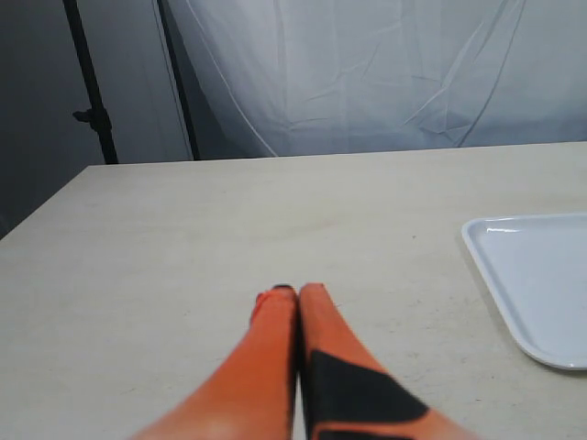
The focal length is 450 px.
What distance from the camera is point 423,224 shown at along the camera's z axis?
526 millimetres

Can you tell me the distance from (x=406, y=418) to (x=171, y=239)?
1.649 ft

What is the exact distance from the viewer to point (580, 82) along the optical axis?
28.41 inches

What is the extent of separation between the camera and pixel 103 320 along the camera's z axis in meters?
0.42

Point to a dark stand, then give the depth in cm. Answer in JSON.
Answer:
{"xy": [93, 82], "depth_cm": 78.1}

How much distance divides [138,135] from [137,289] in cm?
67.6

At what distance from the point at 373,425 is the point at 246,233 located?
0.48 m

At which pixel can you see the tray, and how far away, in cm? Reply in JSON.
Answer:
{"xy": [532, 276], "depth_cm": 42.8}

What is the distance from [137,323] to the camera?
0.41 metres

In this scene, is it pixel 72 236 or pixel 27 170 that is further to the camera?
pixel 27 170

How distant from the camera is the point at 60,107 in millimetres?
1117

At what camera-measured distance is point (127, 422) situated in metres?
0.33

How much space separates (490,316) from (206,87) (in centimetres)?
61.1

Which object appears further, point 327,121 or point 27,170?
point 27,170

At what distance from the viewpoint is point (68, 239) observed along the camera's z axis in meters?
0.56

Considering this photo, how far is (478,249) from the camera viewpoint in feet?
1.54

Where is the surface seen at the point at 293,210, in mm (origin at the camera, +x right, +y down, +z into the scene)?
(2, 14, 578)

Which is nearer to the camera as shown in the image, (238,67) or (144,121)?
(238,67)

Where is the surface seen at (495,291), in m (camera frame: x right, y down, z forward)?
(0.183, 0.083, 0.408)
